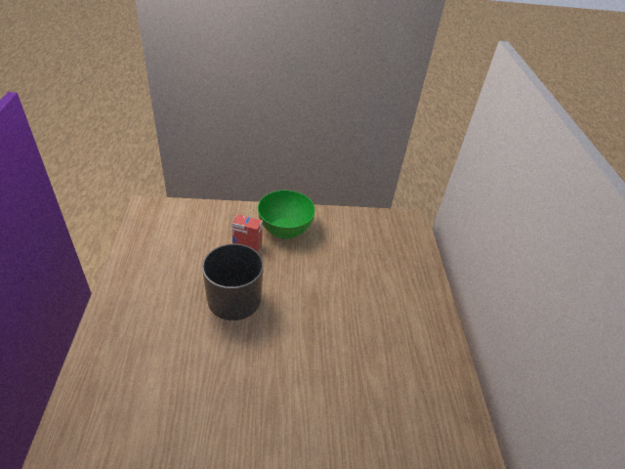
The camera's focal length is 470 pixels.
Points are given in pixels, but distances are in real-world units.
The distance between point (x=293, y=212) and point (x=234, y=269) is 0.25m.
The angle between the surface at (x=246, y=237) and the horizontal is 90°.
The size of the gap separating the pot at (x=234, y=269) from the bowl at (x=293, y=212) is 0.12m.
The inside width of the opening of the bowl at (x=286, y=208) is 0.13m.
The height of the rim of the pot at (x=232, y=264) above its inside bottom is 0.10m.
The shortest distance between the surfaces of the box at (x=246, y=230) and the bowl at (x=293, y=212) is 0.01m.
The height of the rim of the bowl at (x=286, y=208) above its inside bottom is 0.07m.
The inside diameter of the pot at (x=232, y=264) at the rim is 0.11m.
